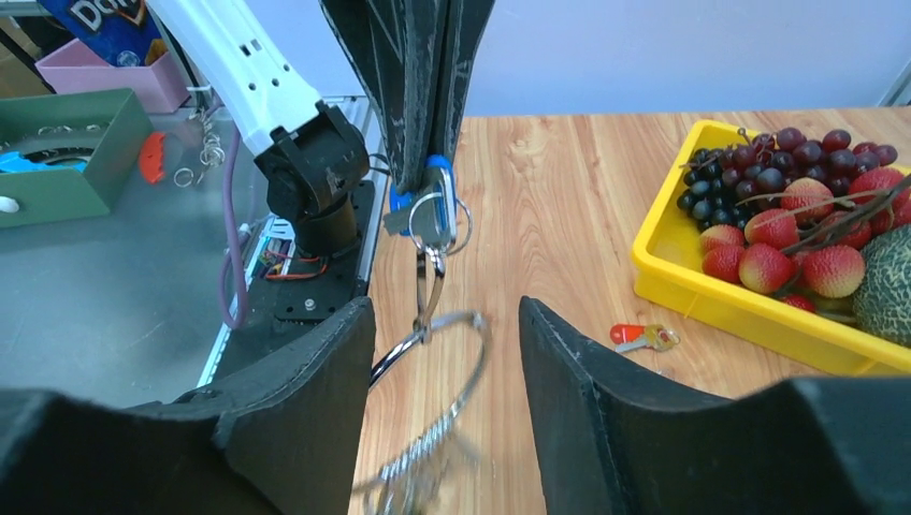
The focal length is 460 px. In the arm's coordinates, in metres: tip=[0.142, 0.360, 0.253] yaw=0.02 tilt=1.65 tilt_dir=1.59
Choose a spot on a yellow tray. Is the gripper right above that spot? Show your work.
Yellow tray: at (795, 333)
Where the gripper would land: (432, 310)
Gap right in the picture ~ 0.272 m
Gap up in the picture ~ 0.117 m (as if seen from straight overhead; perspective puts the point's pixel below the landing spot)
Picture right, in the arm's axes = (cos(yaw), sin(yaw)) = (cos(0.02), sin(0.02)) = (1.000, 0.020)
Picture up, in the arm's axes = (-sin(yaw), cos(yaw)) = (-0.020, 1.000)
Move = gap right * picture right + gap up * picture up = 0.272 * (1.000, 0.020) + 0.117 * (-0.020, 1.000) = (0.270, 0.122) m
Target = tip + move = (0.142, 0.360) + (0.270, 0.122) = (0.412, 0.482) m
Distance to move = sqrt(0.270**2 + 0.122**2) = 0.296 m
Lined up (within 0.02 m)? 0.296 >= 0.02, so no
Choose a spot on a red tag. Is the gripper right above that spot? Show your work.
Red tag: at (624, 333)
Where the gripper would land: (432, 310)
Gap right in the picture ~ 0.156 m
Gap up in the picture ~ 0.146 m (as if seen from straight overhead; perspective puts the point's pixel below the landing spot)
Picture right, in the arm's axes = (cos(yaw), sin(yaw)) = (cos(0.02), sin(0.02)) = (1.000, 0.020)
Picture up, in the arm's axes = (-sin(yaw), cos(yaw)) = (-0.020, 1.000)
Move = gap right * picture right + gap up * picture up = 0.156 * (1.000, 0.020) + 0.146 * (-0.020, 1.000) = (0.153, 0.149) m
Target = tip + move = (0.142, 0.360) + (0.153, 0.149) = (0.295, 0.509) m
Distance to move = sqrt(0.153**2 + 0.149**2) = 0.214 m
Lined up (within 0.02 m)? 0.214 >= 0.02, so no
